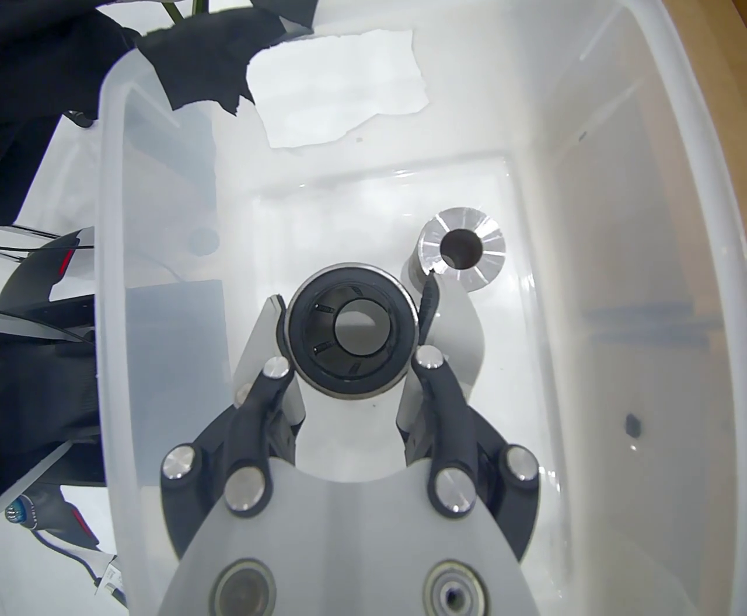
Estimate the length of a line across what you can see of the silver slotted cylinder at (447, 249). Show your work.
Actual size ~ 3.9 cm
Edge pixels: (415, 249), (505, 249)
Size in pixels = 505 - 415 = 90 px
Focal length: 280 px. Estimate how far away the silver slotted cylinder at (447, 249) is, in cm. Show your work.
Distance = focal length * actual size / size in pixels = 280 * 3.9 / 90 = 12.1 cm
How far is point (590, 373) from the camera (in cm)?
13.0
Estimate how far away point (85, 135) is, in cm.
88.0
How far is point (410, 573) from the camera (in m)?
0.046
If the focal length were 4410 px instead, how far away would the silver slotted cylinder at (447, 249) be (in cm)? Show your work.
Distance = focal length * actual size / size in pixels = 4410 * 3.9 / 90 = 191.1 cm
